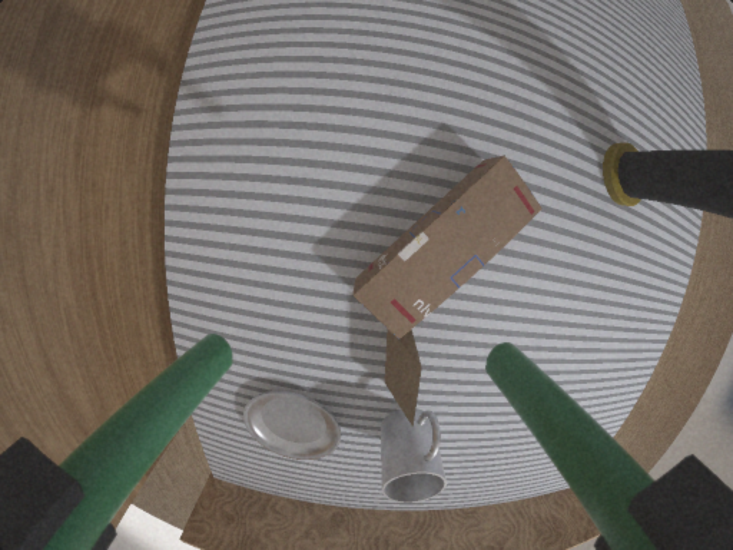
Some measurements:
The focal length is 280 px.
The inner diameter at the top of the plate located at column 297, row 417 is 144mm.
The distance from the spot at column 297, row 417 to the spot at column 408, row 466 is 186mm.
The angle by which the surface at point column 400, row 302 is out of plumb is 90°.
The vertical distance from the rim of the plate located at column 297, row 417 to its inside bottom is 18mm.
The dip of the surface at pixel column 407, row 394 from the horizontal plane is 71°.
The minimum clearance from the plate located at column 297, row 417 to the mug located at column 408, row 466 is 58mm.
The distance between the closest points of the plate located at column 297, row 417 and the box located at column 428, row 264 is 159mm.
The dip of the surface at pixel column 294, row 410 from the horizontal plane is 0°.
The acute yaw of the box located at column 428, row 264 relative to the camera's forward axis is 42°.
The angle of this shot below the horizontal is 73°.
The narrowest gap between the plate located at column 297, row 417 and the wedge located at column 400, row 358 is 87mm.
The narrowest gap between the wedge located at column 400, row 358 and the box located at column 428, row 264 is 14mm.
